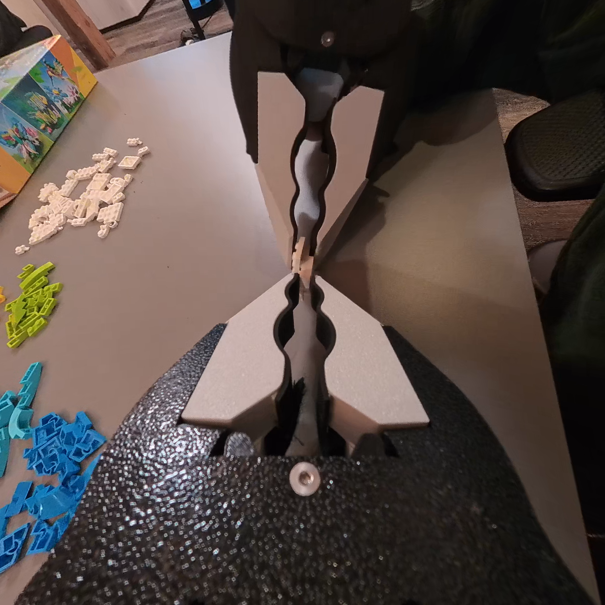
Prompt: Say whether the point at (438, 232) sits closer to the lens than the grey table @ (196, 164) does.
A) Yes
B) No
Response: A

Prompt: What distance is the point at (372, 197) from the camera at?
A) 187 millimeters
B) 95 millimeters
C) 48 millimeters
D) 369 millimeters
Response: A

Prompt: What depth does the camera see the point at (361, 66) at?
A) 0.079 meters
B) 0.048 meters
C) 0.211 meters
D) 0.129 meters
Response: D

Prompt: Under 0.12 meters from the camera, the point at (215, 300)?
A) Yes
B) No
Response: B

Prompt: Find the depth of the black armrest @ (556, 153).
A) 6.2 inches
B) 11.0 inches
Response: A

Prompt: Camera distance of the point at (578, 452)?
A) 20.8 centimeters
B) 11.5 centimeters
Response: B

